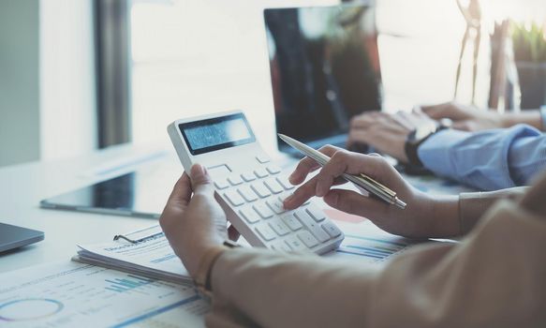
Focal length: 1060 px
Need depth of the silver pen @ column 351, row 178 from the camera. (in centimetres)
~97.3 cm
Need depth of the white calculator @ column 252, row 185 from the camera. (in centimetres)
~97.9 cm
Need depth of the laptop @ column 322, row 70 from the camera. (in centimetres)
~147.2 cm
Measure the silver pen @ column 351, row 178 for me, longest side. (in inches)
~5.3 in
